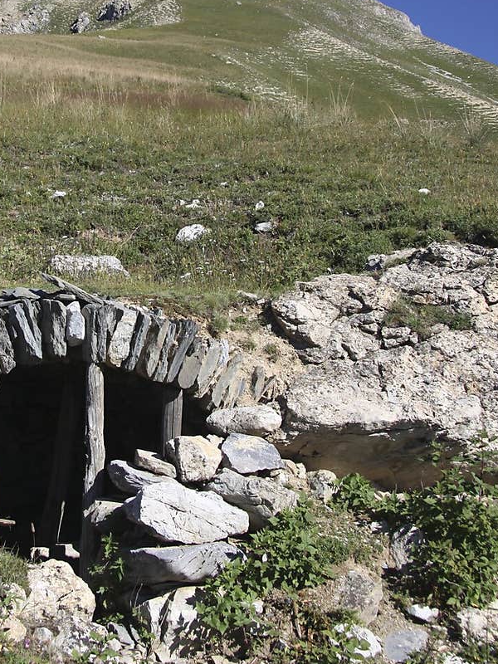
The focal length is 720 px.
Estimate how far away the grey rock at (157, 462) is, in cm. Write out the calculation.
Edge pixels: (134, 456), (176, 472)
True size ≈ 41.5 cm
Size in the image = √((176 − 134)² + (472 − 456)²) = 45 px
Distance from the camera = focal length × true size / size in the image = 720 × 41.5 / 45 = 664.0 cm
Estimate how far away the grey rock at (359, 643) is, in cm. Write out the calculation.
Edge pixels: (334, 627), (380, 654)
True size ≈ 37.6 cm
Size in the image = √((380 − 334)² + (654 − 627)²) = 53 px
Distance from the camera = focal length × true size / size in the image = 720 × 37.6 / 53 = 510.8 cm
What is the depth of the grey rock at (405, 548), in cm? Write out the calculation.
Edge pixels: (415, 527), (395, 569)
True size ≈ 38.8 cm
Size in the image = √((415 − 395)² + (569 − 527)²) = 47 px
Distance from the camera = focal length × true size / size in the image = 720 × 38.8 / 47 = 594.4 cm
